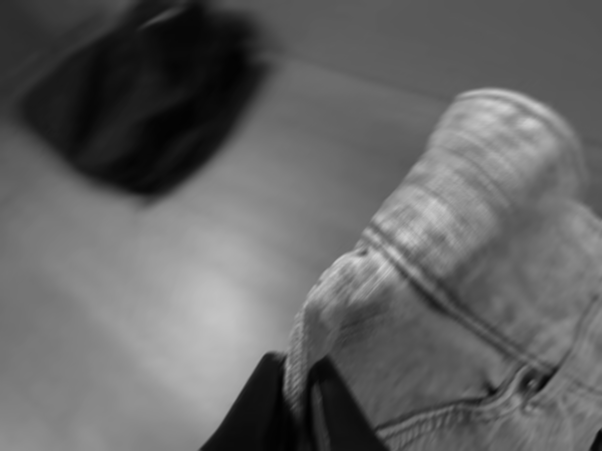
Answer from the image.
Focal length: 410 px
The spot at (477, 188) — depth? Along the camera's viewing axis, the spot at (477, 188) is 17.2 cm out.
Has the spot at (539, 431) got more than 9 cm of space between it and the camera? Yes.
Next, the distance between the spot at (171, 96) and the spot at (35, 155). The estimated distance from the spot at (35, 155) to the spot at (171, 96) is 23.7 cm.
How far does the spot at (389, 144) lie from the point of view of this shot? From the viewpoint of this photo, the spot at (389, 144) is 41.3 cm away.
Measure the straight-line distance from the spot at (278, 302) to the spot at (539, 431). The real-world distance between the spot at (278, 302) and the spot at (539, 431) is approximately 20.2 cm.
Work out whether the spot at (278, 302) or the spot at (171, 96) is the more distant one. Of the spot at (278, 302) and the spot at (171, 96), the one with the larger depth is the spot at (171, 96).
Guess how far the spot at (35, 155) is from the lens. In camera coordinates, the spot at (35, 155) has a depth of 53.3 cm.
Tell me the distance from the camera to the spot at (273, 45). The camera is separated from the spot at (273, 45) by 52.3 cm.
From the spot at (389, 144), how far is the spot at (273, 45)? The vector from the spot at (389, 144) to the spot at (273, 45) has a length of 22.4 cm.
